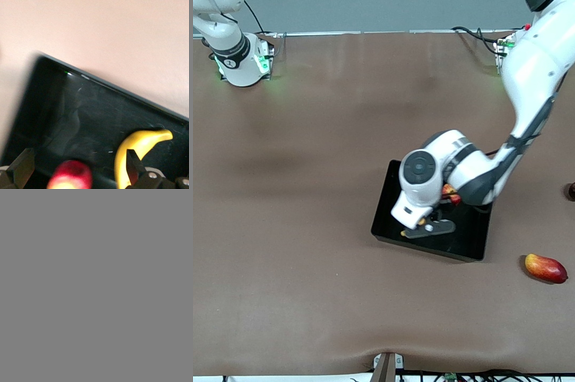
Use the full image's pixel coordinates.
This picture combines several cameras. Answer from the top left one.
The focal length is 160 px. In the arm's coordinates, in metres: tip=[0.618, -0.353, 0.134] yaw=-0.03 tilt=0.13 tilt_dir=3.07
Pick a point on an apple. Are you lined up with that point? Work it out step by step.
Apple: pixel (70, 177)
Going straight down, the gripper lands at: (94, 124)
Gap right in the image ≈ -0.033 m
Gap up in the image ≈ -0.074 m
Image right, in the arm's axes = (cos(yaw), sin(yaw)) = (cos(-0.03), sin(-0.03)) = (1.000, -0.030)
Image up, in the arm's axes = (-sin(yaw), cos(yaw)) = (0.030, 1.000)
Move = gap right × image right + gap up × image up = -0.033 × (1.000, -0.030) + (-0.074) × (0.030, 1.000) = (-0.035, -0.073) m
Goal = tip + move = (0.618, -0.353) + (-0.035, -0.073) = (0.583, -0.426) m
Length of the move = √((-0.035)² + (-0.073)²) = 0.081 m
Lined up (within 0.02 m)? 0.081 ≥ 0.02, so no
